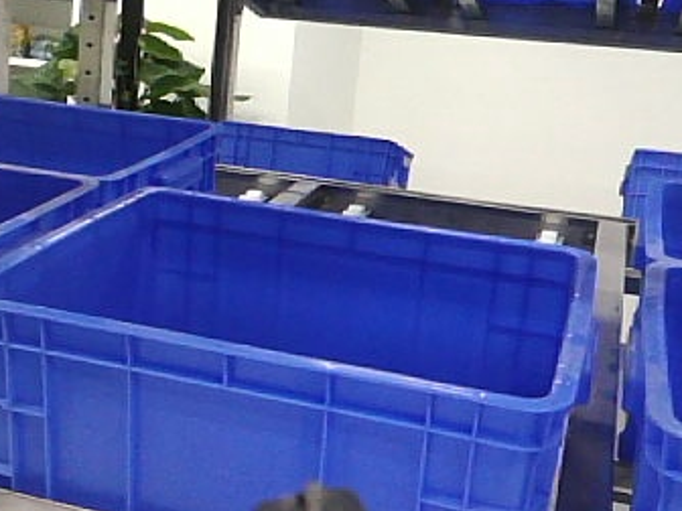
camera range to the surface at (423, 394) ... 57.7 centimetres
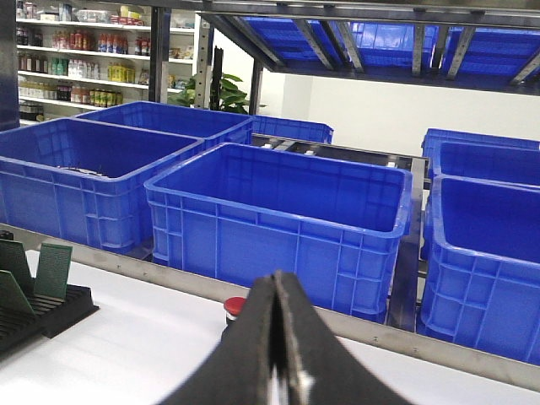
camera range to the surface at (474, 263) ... 52.4 centimetres
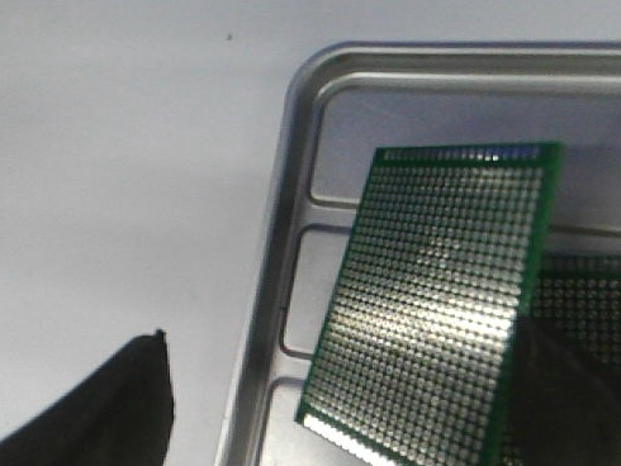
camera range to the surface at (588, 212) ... 14.9 centimetres
